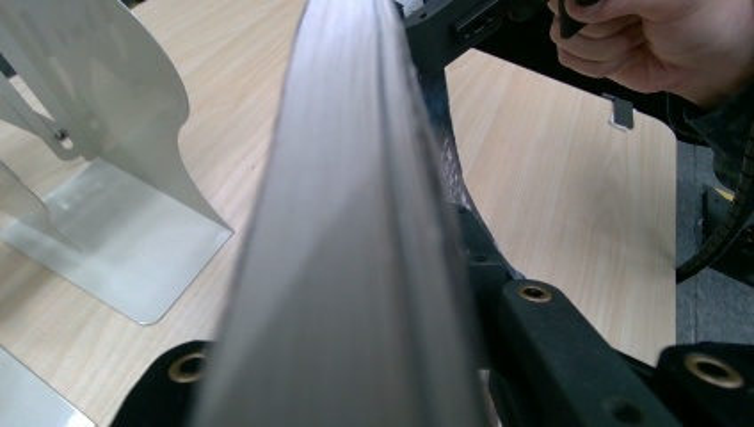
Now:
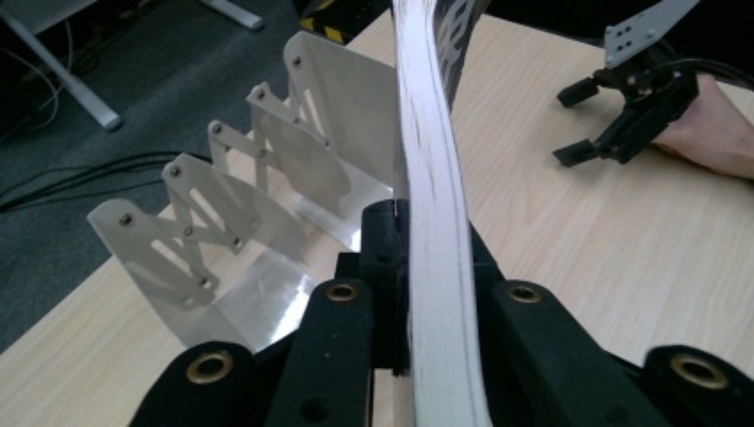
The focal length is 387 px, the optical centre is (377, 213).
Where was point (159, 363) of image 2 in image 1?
out of view
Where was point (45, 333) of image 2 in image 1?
out of view
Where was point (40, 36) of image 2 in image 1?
out of view
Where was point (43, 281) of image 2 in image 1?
out of view
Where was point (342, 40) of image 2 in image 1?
hidden
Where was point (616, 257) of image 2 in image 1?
hidden
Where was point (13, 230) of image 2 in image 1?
out of view
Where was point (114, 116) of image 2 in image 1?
out of view
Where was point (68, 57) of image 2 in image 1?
out of view
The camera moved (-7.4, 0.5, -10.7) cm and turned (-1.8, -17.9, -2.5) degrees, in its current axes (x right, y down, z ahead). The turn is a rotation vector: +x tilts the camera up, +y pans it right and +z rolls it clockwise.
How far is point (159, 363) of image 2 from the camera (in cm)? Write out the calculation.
In image 1: out of view, so can't triangulate
Estimated depth ≈ 37.0 cm
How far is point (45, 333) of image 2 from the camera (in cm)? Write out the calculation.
In image 1: out of view, so can't triangulate
Estimated depth ≈ 40.2 cm
